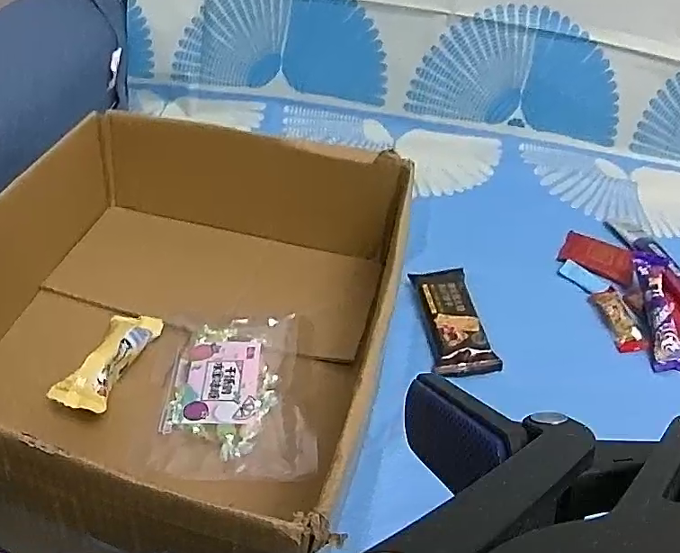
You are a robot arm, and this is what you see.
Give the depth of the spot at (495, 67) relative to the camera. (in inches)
29.8 in
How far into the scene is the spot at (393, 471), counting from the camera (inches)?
17.4 in
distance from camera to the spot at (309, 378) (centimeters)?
46.4 cm
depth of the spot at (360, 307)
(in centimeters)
52.2 cm
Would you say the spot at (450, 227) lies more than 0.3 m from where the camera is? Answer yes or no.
Yes
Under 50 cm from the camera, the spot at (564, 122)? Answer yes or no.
No
